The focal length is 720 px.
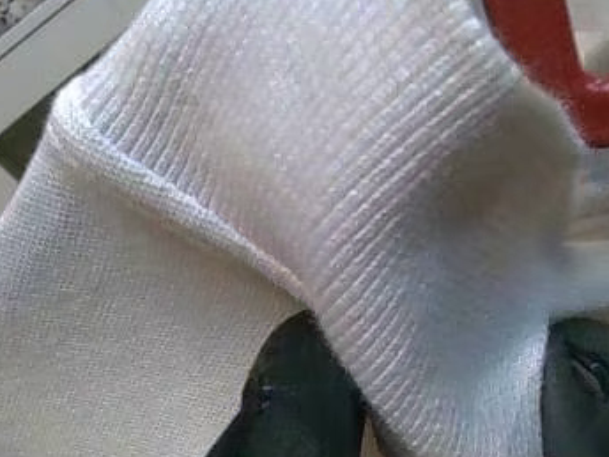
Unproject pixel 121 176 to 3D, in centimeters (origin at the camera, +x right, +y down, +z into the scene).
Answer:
(-1.9, -0.5, 8.1)

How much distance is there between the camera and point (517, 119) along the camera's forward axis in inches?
2.59

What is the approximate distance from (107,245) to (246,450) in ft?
0.133

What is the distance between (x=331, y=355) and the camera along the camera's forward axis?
0.229ft

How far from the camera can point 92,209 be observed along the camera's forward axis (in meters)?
0.090

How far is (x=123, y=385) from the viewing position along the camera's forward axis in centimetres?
11.2

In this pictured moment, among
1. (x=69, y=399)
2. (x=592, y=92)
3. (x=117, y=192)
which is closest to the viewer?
(x=592, y=92)

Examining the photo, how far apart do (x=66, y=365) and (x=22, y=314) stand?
11 mm

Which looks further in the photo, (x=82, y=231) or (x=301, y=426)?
(x=82, y=231)

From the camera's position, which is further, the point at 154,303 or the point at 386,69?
the point at 154,303

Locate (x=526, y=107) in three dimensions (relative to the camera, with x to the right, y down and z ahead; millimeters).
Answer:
(20, -11, 65)

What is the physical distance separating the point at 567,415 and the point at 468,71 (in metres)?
0.039

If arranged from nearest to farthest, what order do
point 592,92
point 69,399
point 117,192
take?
1. point 592,92
2. point 117,192
3. point 69,399

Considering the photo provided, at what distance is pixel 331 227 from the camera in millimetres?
65

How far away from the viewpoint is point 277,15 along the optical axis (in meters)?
0.072

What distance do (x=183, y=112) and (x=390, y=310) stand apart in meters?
0.029

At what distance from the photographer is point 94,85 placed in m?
0.080

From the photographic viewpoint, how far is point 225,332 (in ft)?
0.341

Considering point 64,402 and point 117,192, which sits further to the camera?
point 64,402

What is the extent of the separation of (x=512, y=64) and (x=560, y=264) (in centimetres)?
3.1

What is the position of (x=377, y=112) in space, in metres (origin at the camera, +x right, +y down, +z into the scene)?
(0.007, -0.010, 0.066)

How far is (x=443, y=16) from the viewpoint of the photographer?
63mm
